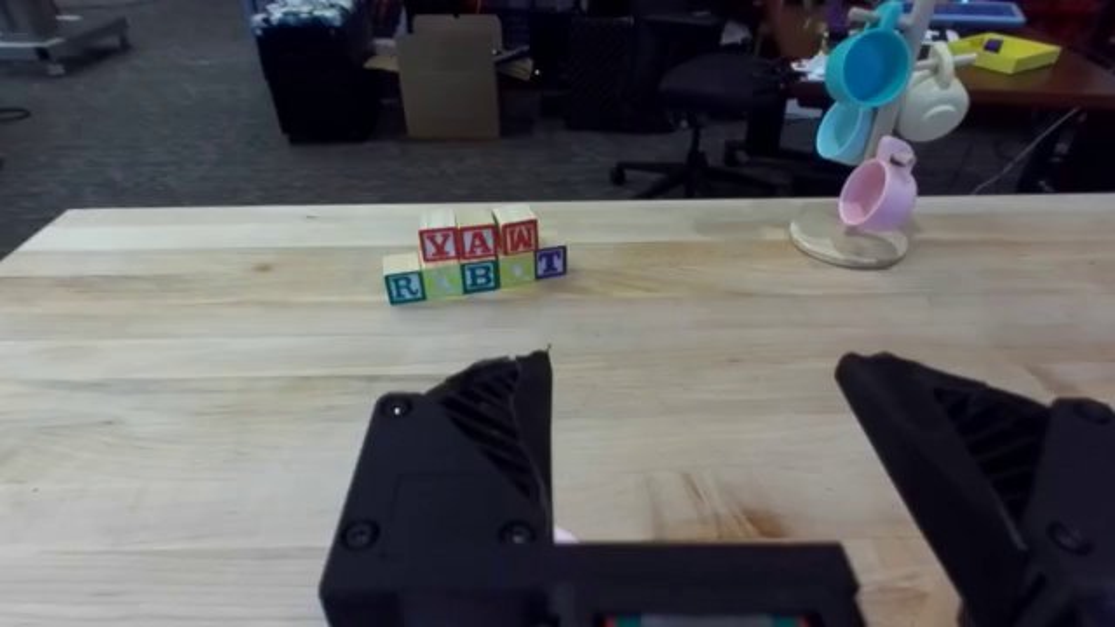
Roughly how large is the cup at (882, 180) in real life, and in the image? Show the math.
True size: about 7.5 cm
Opposite edges: (867, 228), (897, 139)
Size in pixels = sqrt((897 - 867)^2 + (228 - 139)^2) = 94 px
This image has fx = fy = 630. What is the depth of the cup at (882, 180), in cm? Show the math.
Depth = focal length * true size / size in pixels = 630 * 7.5 / 94 = 50.3 cm
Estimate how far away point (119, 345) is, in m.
0.477
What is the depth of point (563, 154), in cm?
306.4
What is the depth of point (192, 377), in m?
0.446
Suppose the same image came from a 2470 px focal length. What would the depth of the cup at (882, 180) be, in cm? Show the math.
Depth = focal length * true size / size in pixels = 2470 * 7.5 / 94 = 197.1 cm
